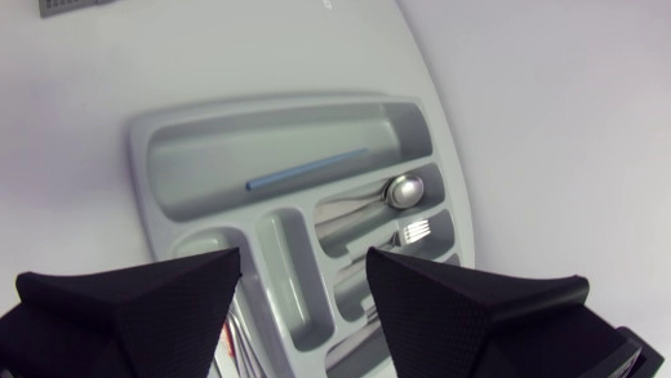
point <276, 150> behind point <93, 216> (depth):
121 mm.
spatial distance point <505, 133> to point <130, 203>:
615 mm.
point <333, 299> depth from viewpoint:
239 mm.
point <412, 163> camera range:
340 mm.
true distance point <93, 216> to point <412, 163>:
327 mm.
